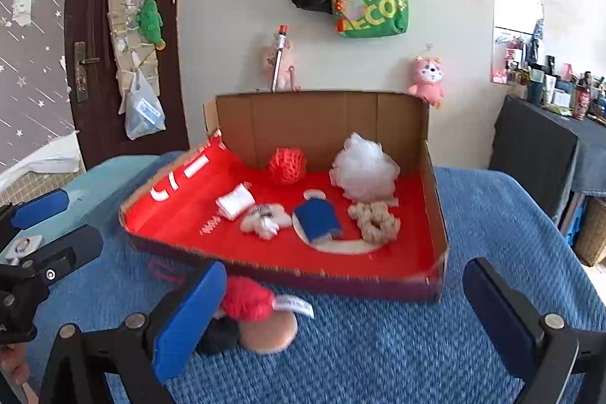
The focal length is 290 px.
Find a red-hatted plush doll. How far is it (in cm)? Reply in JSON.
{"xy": [249, 314], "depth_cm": 19.2}
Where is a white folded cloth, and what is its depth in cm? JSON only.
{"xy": [235, 201], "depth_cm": 36.6}
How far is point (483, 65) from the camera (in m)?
1.24
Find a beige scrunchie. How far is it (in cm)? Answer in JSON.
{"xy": [373, 221], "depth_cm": 33.1}
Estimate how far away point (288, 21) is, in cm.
127.5
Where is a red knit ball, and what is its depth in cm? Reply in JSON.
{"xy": [287, 164], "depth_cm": 40.5}
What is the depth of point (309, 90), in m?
0.43
